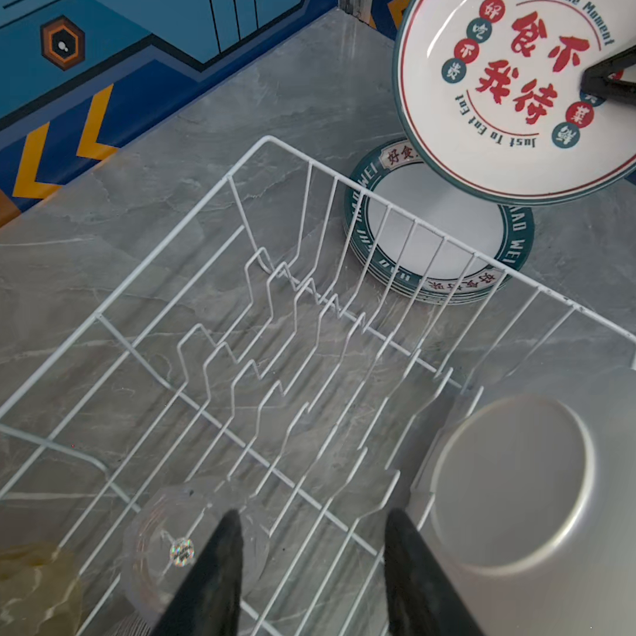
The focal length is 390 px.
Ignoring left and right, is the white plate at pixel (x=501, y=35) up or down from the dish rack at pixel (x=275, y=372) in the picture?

up

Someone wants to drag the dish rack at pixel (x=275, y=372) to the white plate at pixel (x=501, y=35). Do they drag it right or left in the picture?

right

